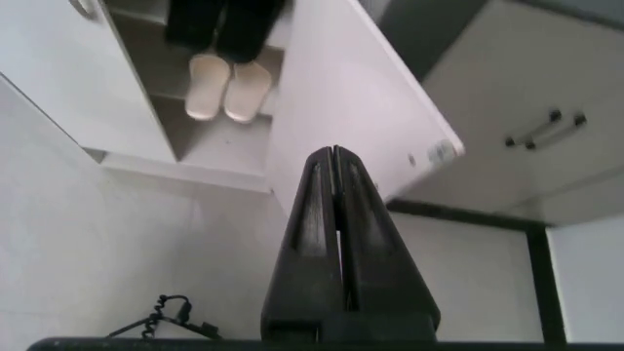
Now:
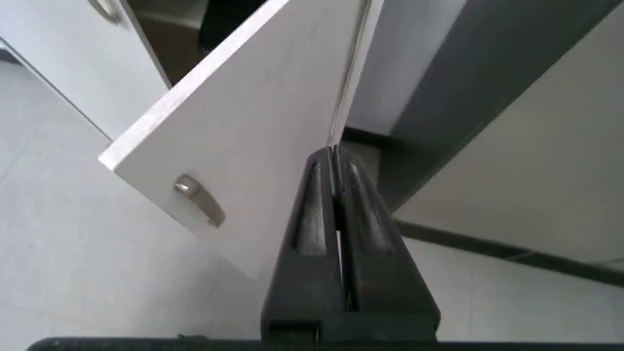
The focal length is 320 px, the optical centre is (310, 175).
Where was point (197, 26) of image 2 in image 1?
[162, 22]
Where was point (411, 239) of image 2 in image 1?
hidden
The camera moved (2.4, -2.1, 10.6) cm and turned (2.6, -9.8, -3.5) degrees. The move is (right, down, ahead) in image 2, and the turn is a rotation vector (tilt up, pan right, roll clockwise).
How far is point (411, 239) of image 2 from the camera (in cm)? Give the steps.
Match in image 1: hidden, so can't triangulate
Depth ≈ 108.6 cm
